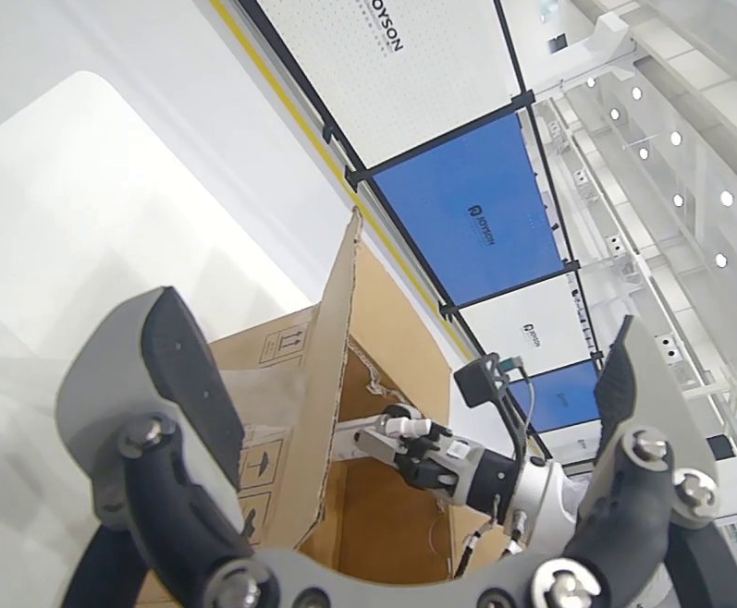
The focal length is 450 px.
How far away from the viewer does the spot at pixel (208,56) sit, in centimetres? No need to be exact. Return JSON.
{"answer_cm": 191}
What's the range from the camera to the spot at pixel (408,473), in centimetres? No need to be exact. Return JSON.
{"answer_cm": 40}
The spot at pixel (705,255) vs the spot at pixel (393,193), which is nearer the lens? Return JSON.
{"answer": "spot at pixel (393,193)"}
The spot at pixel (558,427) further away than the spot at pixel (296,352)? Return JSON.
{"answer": true}
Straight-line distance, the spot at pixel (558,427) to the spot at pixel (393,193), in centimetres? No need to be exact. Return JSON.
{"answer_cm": 356}
